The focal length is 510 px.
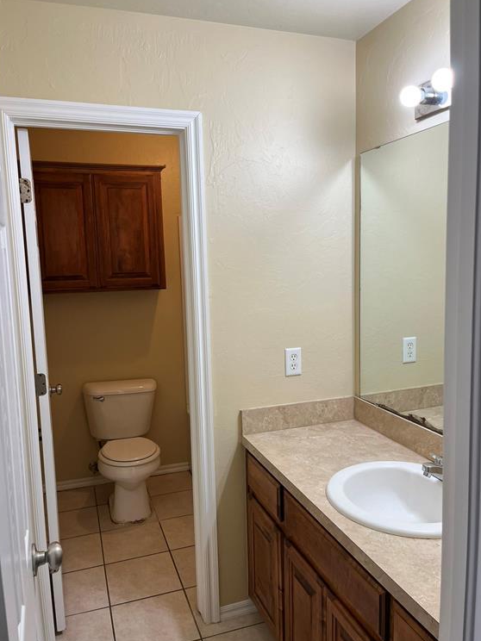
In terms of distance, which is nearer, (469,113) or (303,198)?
(469,113)

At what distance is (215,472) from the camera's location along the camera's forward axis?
218 cm

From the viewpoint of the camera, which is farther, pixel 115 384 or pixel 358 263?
pixel 115 384

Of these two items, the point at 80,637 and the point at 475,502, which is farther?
the point at 80,637

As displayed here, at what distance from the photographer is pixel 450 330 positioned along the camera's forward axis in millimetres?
596

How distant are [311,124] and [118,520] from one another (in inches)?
98.3

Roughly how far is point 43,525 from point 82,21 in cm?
191

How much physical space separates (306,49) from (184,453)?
2.81m

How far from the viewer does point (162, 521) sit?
3118 mm

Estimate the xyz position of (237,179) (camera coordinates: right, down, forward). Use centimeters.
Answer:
(-1, -57, 207)

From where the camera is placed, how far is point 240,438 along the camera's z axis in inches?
86.8

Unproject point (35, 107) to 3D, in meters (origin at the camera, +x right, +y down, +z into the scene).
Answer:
(-0.73, -0.76, 1.81)

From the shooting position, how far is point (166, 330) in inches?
143

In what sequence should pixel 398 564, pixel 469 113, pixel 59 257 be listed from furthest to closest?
pixel 59 257
pixel 398 564
pixel 469 113

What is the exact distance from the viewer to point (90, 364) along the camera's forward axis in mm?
3467

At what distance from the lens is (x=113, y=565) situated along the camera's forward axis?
2.68 meters

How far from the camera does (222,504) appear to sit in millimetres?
2226

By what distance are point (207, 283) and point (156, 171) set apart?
5.12 feet

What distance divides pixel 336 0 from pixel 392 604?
1918 mm

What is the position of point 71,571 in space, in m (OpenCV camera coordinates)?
(-0.87, 1.30, 2.63)

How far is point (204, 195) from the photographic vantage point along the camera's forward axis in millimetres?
2023

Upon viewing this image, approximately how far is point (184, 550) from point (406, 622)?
189 cm

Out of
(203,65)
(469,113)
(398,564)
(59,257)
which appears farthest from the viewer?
(59,257)
